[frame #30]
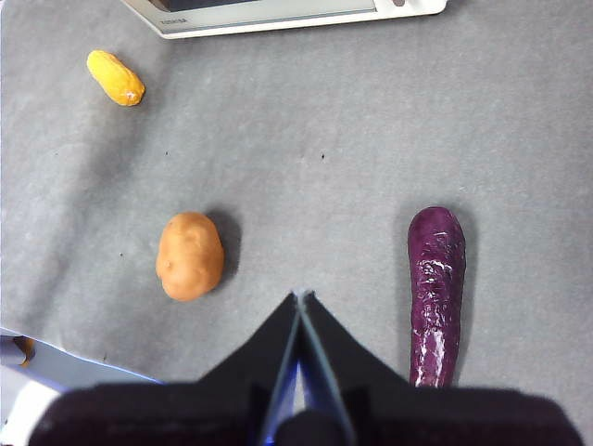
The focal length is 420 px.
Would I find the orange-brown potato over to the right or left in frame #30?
left
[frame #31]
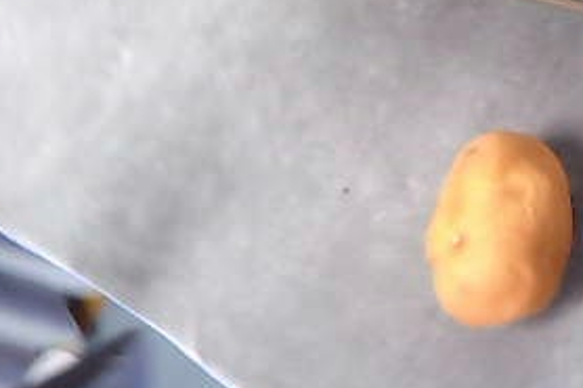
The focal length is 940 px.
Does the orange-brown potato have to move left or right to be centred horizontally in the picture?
left
